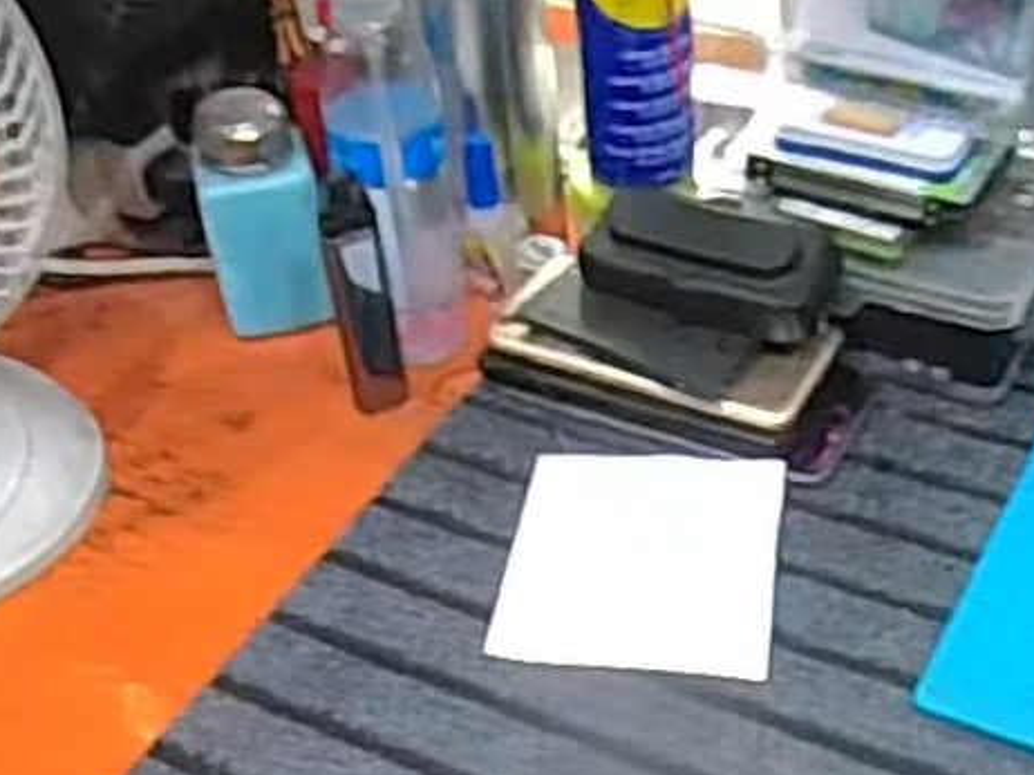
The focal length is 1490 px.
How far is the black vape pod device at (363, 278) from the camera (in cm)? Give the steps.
Edge pixels: (335, 172), (384, 410)
Actual size ~ 10.1 cm
Apparent size = sqrt((384 - 335)**2 + (410 - 172)**2) = 243 px
Depth = focal length * actual size / apparent size = 1490 * 10.1 / 243 = 61.9 cm
